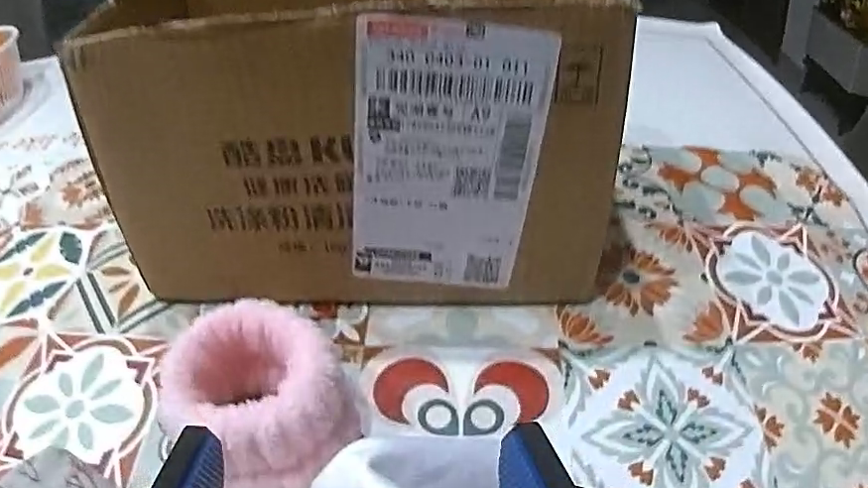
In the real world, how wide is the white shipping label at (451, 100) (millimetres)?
approx. 72 millimetres

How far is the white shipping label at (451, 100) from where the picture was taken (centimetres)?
approx. 21.9 centimetres

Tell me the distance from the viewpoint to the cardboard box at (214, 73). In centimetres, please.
approx. 22.0 centimetres

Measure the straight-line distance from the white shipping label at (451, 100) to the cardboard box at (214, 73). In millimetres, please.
approx. 90 millimetres

